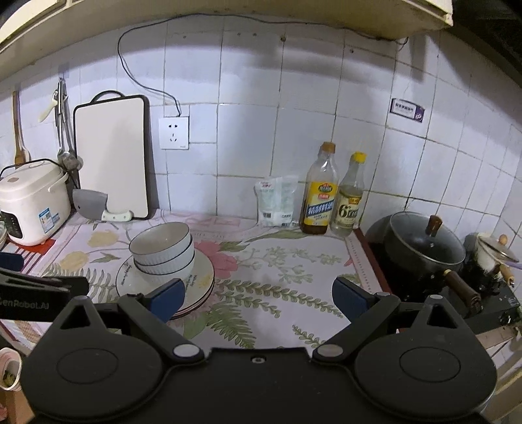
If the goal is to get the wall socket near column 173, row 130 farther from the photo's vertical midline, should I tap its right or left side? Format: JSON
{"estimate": "right"}
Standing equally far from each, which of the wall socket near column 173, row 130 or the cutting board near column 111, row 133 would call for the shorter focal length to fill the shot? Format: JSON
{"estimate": "the cutting board"}
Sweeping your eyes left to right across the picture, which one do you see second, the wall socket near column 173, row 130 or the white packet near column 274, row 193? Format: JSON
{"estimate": "the white packet"}
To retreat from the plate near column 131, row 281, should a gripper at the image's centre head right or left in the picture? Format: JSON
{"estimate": "right"}
